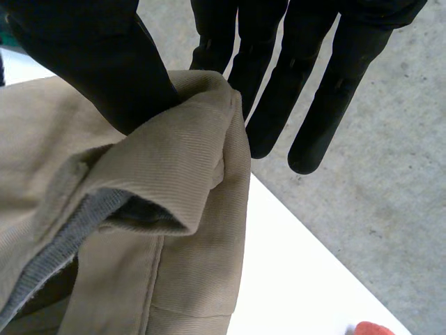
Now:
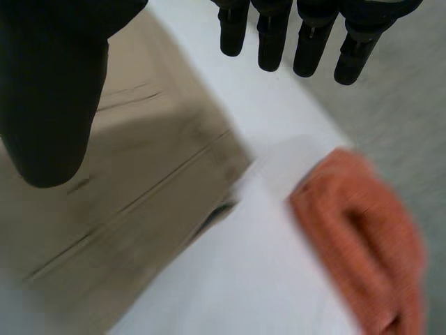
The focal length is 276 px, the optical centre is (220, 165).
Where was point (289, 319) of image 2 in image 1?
out of view
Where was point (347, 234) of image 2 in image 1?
out of view
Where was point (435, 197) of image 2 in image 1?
out of view
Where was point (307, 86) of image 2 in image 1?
[319, 236]
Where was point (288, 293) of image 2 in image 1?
out of view
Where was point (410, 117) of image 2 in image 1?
[423, 269]
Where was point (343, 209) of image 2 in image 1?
out of view
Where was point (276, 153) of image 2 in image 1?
out of view
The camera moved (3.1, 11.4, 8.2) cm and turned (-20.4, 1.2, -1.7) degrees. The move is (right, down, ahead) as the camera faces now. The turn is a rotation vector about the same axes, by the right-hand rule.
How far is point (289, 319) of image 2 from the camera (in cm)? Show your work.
In image 1: out of view, so can't triangulate
Depth by eye ≈ 22.7 cm
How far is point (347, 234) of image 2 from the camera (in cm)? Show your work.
In image 1: out of view, so can't triangulate
Depth by eye ≈ 26.7 cm
